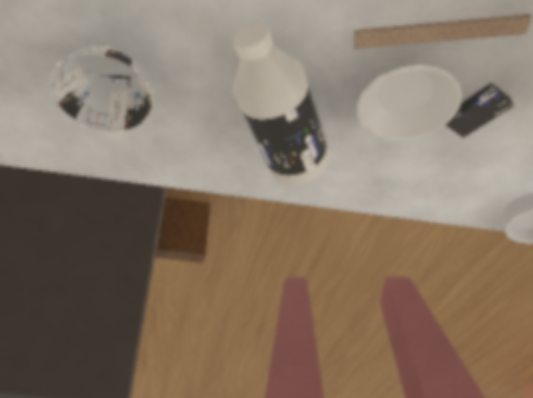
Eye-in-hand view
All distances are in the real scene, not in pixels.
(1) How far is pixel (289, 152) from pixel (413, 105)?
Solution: approximately 132 mm
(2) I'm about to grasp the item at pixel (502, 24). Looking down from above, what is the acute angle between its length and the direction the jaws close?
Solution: approximately 7°
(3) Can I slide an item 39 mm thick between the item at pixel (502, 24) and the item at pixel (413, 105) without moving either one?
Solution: no
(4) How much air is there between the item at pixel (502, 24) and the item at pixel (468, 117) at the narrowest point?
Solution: approximately 53 mm
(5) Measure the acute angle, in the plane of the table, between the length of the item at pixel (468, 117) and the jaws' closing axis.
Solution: approximately 53°
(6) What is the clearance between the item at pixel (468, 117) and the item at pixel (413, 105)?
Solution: approximately 13 mm
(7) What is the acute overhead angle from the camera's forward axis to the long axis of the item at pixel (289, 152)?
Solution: approximately 17°
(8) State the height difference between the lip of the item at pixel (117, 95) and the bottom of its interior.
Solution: approximately 41 mm
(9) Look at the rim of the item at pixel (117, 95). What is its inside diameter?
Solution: approximately 88 mm
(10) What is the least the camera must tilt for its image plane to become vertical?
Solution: approximately 38°
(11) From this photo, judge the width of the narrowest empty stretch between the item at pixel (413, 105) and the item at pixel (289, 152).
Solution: approximately 34 mm
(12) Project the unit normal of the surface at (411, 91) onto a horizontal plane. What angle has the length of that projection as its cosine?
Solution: approximately 90°
